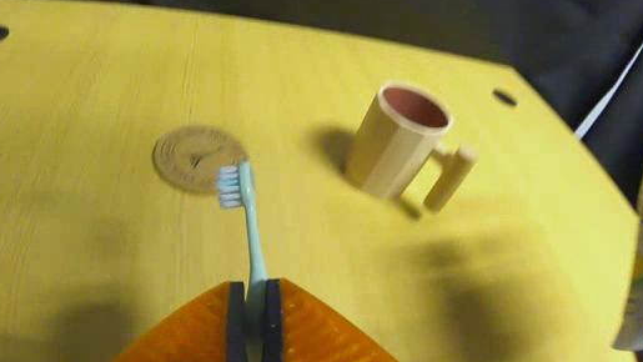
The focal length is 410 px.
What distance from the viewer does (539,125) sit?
61.5 cm

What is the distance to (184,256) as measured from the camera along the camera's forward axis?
0.931ft

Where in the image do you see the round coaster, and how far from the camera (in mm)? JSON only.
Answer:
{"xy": [191, 157], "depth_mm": 349}

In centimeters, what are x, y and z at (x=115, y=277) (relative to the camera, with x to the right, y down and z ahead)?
(-14.1, 8.4, 25.2)

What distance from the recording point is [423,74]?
0.602 meters

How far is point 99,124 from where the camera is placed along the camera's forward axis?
1.113 ft

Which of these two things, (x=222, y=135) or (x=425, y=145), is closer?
(x=425, y=145)

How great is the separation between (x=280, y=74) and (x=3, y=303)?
42.0 cm

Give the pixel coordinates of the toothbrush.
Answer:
[257, 262]

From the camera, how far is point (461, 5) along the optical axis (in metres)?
0.590

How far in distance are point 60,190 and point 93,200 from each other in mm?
31

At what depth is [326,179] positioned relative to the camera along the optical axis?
388 mm

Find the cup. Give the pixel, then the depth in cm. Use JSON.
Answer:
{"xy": [395, 140], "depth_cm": 33.6}

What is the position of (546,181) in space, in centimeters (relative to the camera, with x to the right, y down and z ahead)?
(31.2, 1.4, 49.6)

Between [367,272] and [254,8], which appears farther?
[254,8]

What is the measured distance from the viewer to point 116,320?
0.231 meters

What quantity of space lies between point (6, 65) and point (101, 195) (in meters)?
0.250

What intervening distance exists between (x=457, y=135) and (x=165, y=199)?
38.2 centimetres

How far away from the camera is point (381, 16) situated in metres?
0.590

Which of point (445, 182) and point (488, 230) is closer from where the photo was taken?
point (445, 182)
